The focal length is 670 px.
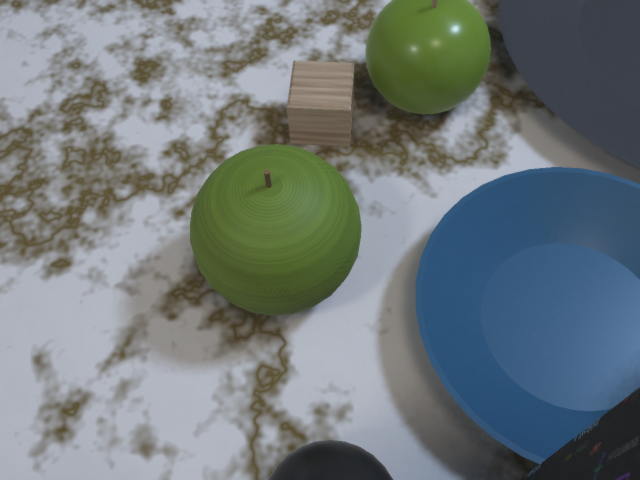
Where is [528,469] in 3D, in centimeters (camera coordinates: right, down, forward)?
(9.3, 10.3, 29.9)

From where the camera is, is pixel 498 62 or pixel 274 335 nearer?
pixel 274 335

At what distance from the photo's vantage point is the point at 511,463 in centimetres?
30.0

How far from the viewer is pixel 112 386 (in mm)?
323

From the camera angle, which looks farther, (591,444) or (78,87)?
(78,87)

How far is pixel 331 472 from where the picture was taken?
0.25m

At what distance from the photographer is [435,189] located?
1.227 ft

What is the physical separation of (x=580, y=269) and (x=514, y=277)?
35mm

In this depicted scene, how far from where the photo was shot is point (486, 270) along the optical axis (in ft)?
1.12

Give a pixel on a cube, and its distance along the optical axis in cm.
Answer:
(321,103), 36.2 cm

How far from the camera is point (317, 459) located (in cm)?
25.4

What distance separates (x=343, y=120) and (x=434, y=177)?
61mm

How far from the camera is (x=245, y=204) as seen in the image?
28.5 centimetres

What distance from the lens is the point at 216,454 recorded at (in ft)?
1.00

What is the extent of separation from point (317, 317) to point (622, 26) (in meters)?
0.28

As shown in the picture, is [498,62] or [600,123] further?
[498,62]

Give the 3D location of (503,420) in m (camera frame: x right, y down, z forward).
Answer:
(0.080, 0.079, 0.292)

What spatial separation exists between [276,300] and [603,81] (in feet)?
0.83
